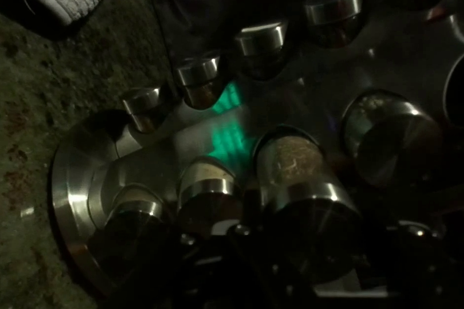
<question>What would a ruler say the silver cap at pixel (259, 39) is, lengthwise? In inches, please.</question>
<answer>1.5 in</answer>
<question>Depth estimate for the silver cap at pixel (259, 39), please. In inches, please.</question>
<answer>10.8 in</answer>
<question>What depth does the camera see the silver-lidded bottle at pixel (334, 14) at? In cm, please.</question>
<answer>25.7 cm</answer>
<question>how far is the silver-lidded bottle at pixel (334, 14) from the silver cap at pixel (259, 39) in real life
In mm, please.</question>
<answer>56 mm</answer>
